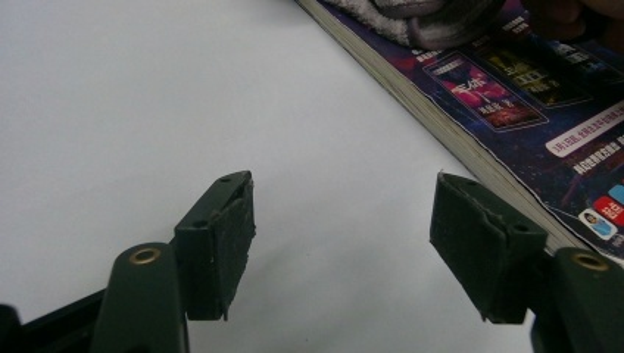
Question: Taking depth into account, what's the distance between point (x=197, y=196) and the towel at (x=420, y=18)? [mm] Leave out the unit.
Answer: 168

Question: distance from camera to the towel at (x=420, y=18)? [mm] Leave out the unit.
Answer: 196

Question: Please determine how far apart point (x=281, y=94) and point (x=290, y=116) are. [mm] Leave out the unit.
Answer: 17

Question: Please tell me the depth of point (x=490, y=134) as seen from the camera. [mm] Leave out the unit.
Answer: 164

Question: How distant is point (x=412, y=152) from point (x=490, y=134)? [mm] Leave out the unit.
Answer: 43

